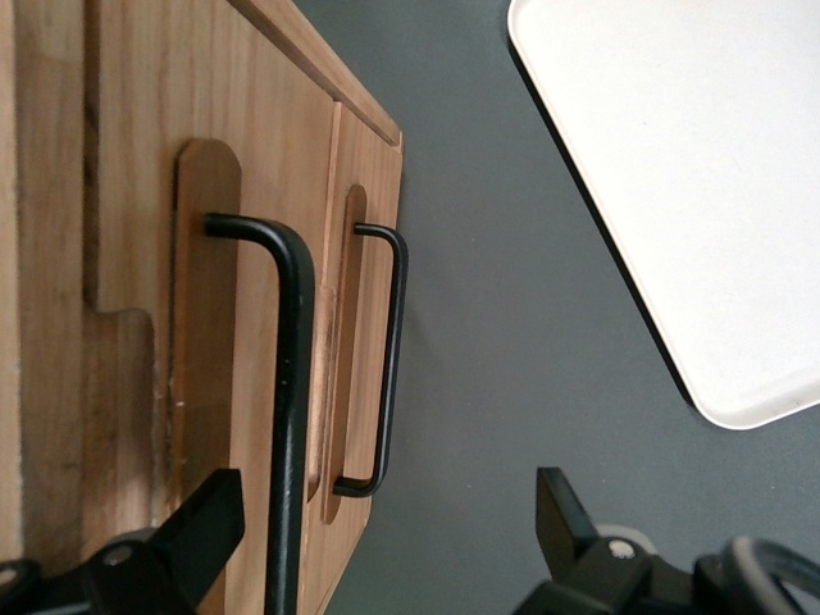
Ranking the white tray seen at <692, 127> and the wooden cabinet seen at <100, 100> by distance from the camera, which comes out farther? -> white tray
